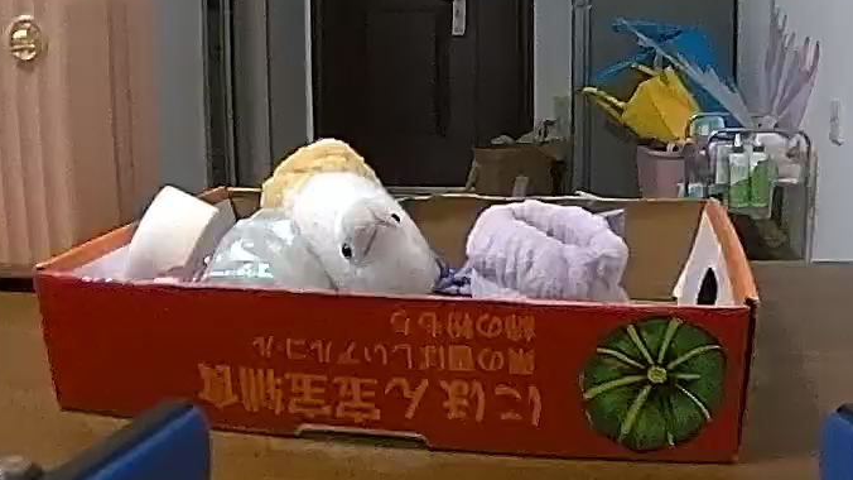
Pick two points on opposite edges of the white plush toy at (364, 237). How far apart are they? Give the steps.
Physical size ≈ 4.4 cm
Opposite edges: (325, 267), (401, 211)
Size in pixels = √((401 − 325)² + (267 − 211)²) = 94 px
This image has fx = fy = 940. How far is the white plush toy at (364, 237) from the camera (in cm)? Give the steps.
Distance = focal length × physical size / size in pixels = 940 × 4.4 / 94 = 44.0 cm
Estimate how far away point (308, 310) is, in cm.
38.7
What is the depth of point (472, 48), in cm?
497.7
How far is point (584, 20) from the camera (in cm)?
316.5
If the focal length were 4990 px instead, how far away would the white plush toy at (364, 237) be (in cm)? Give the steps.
Distance = focal length × physical size / size in pixels = 4990 × 4.4 / 94 = 233.6 cm
